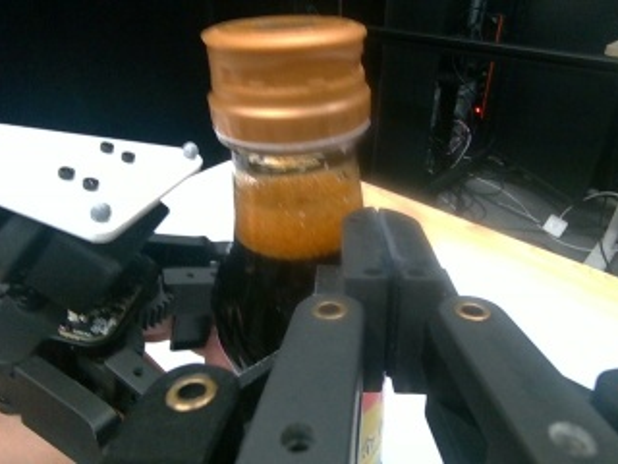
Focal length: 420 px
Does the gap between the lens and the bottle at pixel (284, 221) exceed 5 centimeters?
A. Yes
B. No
A. Yes

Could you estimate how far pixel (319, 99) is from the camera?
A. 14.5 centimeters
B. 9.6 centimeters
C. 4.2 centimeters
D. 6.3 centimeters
B. 9.6 centimeters

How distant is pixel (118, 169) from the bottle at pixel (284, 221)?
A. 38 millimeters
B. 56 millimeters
B. 56 millimeters

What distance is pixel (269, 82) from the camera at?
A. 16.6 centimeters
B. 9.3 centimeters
B. 9.3 centimeters

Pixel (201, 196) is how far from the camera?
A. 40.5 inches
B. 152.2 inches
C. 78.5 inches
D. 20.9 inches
D. 20.9 inches

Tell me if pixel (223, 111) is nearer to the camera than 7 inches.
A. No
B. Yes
B. Yes

